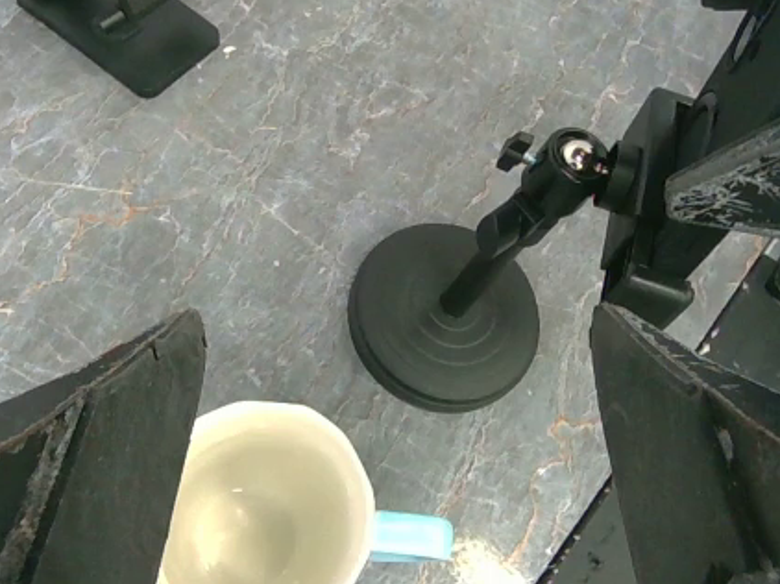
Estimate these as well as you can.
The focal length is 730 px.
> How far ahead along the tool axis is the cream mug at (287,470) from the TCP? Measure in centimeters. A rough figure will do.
3
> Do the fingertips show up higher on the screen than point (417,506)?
yes
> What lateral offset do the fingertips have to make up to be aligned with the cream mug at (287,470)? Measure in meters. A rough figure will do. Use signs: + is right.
-0.05
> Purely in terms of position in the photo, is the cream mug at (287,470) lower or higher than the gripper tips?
lower
